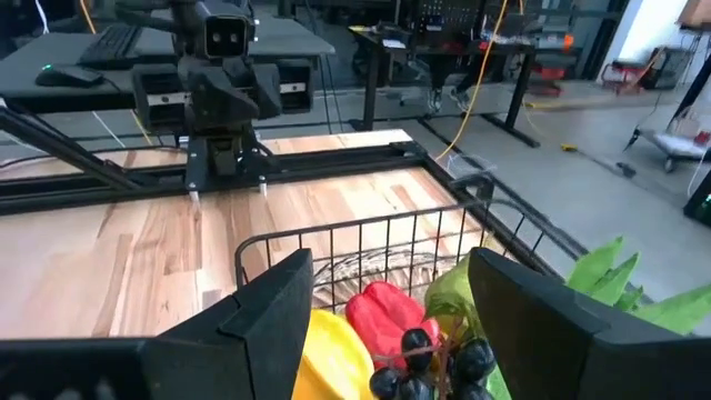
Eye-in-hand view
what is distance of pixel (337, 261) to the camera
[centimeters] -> 47.1 centimeters.
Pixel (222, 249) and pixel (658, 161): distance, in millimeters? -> 3469 millimeters.
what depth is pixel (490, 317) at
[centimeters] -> 9.2 centimeters.
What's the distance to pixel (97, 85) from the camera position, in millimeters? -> 768 millimeters.
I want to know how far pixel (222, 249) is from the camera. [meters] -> 0.476 meters.
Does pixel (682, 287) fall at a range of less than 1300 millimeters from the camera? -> No.
